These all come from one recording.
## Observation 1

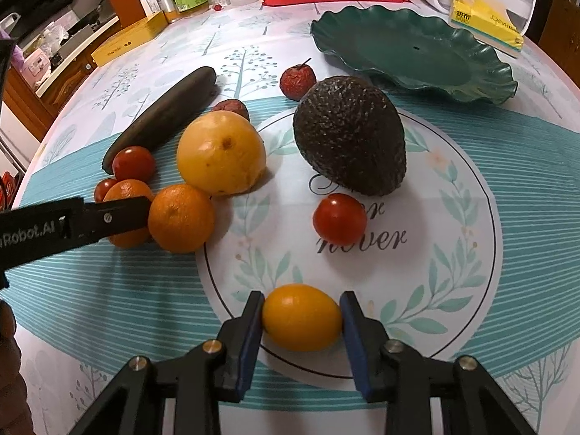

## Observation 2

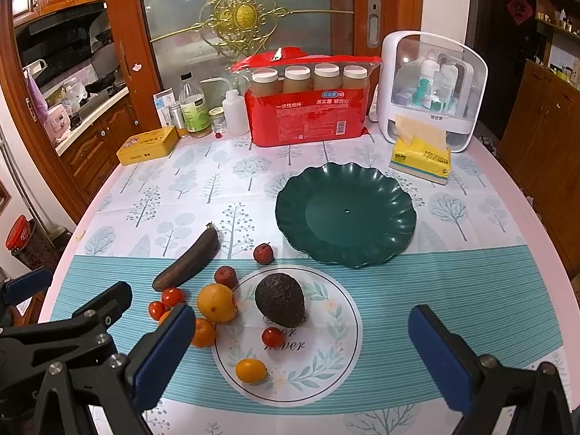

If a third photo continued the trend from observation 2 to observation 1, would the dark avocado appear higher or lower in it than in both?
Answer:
higher
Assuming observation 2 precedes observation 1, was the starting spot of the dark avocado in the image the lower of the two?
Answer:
yes
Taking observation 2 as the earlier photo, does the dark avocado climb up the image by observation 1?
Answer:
yes
